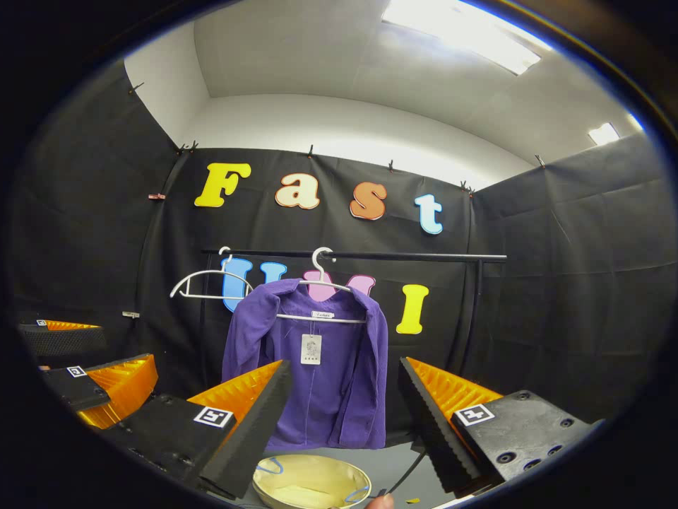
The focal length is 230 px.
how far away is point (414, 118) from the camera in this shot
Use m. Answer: Point (414, 118) sits about 1.857 meters away.
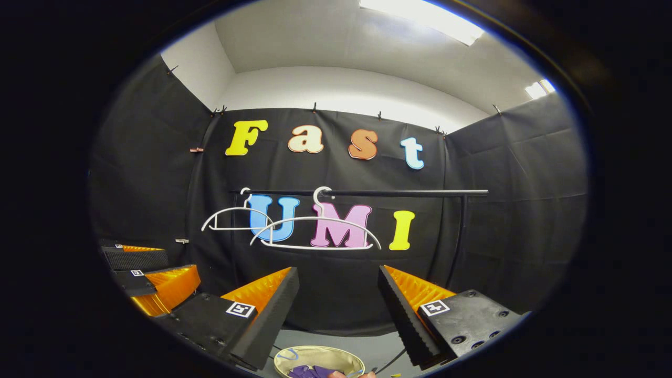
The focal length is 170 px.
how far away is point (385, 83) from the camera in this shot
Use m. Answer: Point (385, 83) sits about 1.623 meters away.
